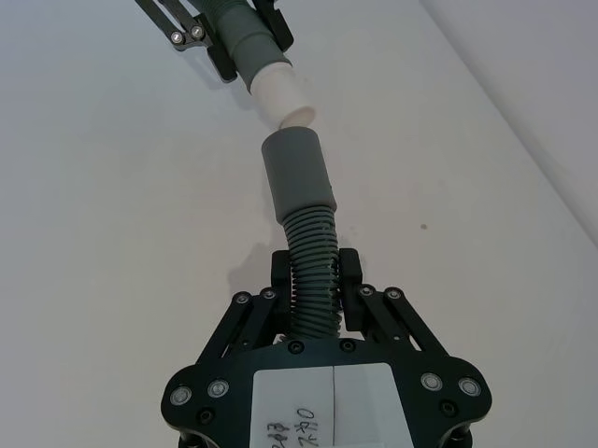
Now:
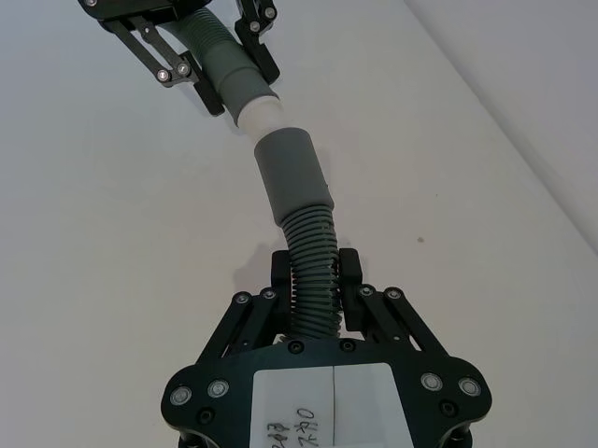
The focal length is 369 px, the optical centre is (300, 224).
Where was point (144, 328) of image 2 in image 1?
[145, 309]
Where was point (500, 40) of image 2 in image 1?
[507, 30]
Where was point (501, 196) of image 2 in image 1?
[505, 186]
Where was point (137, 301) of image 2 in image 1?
[138, 282]
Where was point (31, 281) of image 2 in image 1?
[30, 260]
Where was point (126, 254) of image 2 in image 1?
[127, 235]
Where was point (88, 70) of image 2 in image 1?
[90, 48]
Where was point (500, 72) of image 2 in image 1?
[506, 62]
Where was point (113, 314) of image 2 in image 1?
[114, 294]
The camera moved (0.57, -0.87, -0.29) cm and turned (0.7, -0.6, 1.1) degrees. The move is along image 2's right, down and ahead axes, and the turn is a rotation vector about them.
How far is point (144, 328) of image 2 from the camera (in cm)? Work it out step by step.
Match in image 1: (145, 309)
Lens distortion: small
Corrected for the turn = (145, 309) rotated by (-0.7, 0.6, -1.1) degrees = (151, 316)
Shift in y = 316 - 328 = -12 px
Pixels from centre = 316 - 224 = 92 px
Depth = (focal length * move down - pixels from centre * move ahead) / shift = (369 * (-0.87) - 92 * (-0.29)) / (-12) = (-321.03 - (-26.68)) / (-12) = -294.35 / (-12) = 24.5 cm
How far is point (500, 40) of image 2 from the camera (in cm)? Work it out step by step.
Match in image 1: (507, 30)
Lens distortion: small
Corrected for the turn = (507, 30) rotated by (-0.7, 0.6, -1.1) degrees = (507, 31)
Shift in y = 31 - 40 = -9 px, too small to triangulate
Depth by eye: about 37.9 cm
